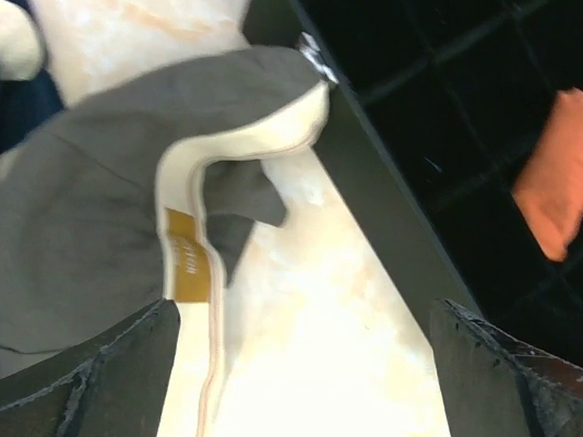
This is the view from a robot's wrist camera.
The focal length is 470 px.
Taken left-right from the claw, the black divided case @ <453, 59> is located 10 centimeters to the right.
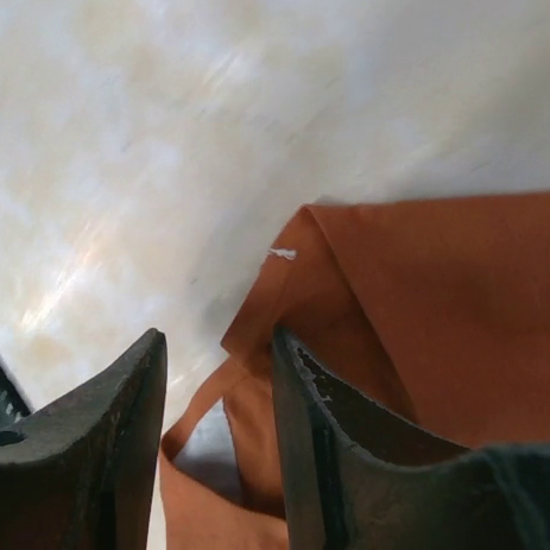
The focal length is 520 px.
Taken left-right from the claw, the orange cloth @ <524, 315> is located 7 centimeters to the right.
